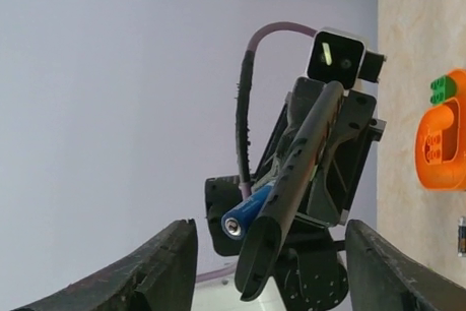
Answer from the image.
Figure out whether the blue battery at pixel [237, 220] lies left or right of the hand. Tell me briefly.
=> The blue battery at pixel [237, 220]? left.
Under 9 in from my fingertips to the dark battery at pixel [464, 220]? Answer yes or no.
=> no
Please report the left/right offset of the orange toy from the gripper. Tell me briefly.
=> Roughly 7.7 in right for the orange toy.
Question for the scene: gripper goes 8 in ahead in its facing direction — is the orange toy still beyond it? Answer yes or no.
=> yes
